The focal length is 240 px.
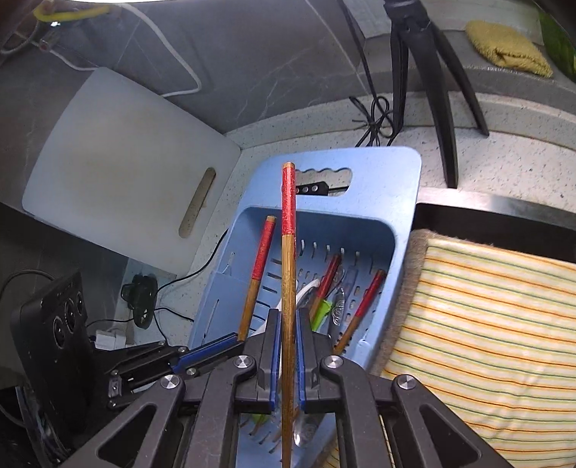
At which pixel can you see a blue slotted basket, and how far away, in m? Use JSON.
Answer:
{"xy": [401, 202], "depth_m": 0.141}

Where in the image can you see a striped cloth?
(489,324)

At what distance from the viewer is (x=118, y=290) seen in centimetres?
52.9

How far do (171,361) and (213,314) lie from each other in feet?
0.341

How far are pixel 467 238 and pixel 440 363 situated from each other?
11.8 centimetres

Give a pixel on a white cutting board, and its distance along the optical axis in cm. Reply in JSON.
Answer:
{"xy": [125, 168], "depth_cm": 30.7}

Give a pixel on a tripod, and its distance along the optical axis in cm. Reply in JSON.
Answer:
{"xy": [434, 80], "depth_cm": 12.9}

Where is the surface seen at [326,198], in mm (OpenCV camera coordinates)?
(30, -28, 181)

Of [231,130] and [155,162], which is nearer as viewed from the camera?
[155,162]

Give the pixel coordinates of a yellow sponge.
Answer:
(508,49)

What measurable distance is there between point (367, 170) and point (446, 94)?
0.329 feet

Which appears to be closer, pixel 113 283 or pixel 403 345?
pixel 403 345

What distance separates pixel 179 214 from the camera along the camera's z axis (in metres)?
0.389

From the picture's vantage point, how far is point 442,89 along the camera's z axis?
13.2 centimetres

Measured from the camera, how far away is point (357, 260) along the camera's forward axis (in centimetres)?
21.9

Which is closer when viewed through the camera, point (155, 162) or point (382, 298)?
point (382, 298)

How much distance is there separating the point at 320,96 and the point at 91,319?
743 millimetres

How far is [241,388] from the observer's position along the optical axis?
65 millimetres

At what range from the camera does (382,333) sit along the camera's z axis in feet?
0.442

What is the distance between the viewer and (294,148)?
36.3cm

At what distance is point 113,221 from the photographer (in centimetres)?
30.4

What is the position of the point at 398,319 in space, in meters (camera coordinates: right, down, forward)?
(0.083, 0.063, 0.156)
